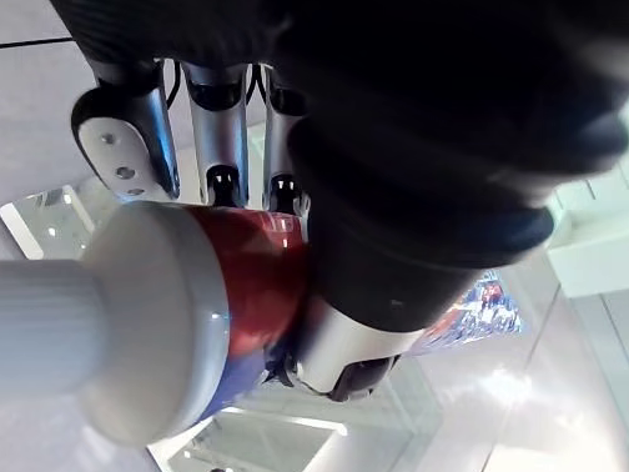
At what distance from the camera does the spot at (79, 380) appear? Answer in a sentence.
From the viewpoint of this photo, the spot at (79, 380) is 2.5 in away.
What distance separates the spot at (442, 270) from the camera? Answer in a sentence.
In this image, the depth of the spot at (442, 270) is roughly 2.6 in.
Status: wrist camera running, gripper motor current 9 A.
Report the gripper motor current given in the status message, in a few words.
9 A
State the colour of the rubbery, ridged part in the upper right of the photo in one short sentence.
The ridged part is black.
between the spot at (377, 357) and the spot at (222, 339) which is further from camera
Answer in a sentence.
Of the spot at (377, 357) and the spot at (222, 339), the camera is farther from the spot at (377, 357).
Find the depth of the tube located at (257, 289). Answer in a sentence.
By my estimate, the tube located at (257, 289) is 2.8 in from the camera.
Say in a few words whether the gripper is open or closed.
Closed around an object
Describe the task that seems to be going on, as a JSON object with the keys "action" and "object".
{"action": "grasping", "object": "tube-shaped container with a pale cap"}
